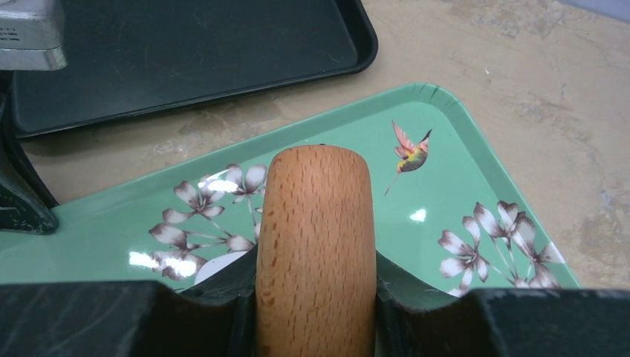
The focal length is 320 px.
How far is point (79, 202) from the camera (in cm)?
24.2
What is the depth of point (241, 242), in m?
0.255
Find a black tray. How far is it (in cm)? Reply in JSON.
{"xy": [165, 55], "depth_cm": 30.4}
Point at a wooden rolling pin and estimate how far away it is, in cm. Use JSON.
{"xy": [316, 264], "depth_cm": 8.3}
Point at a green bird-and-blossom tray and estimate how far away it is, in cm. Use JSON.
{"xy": [163, 228], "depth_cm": 25.1}
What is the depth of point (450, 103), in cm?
31.1
